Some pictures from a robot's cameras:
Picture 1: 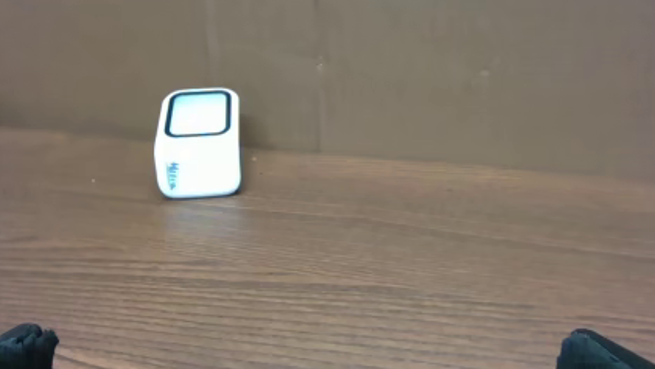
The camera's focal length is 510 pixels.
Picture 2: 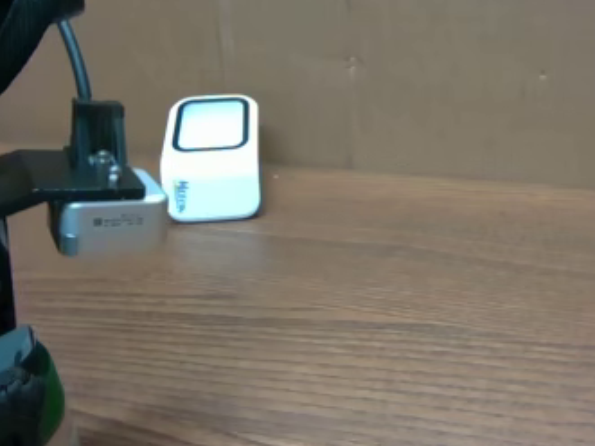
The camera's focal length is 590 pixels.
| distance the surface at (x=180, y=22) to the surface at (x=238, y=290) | 0.345m |
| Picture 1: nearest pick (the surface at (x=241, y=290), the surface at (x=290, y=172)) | the surface at (x=241, y=290) |
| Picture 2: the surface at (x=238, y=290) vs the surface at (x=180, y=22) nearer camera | the surface at (x=238, y=290) |
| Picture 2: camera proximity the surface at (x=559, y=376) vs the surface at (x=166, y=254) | the surface at (x=559, y=376) |
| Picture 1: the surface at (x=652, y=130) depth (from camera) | 0.552m |
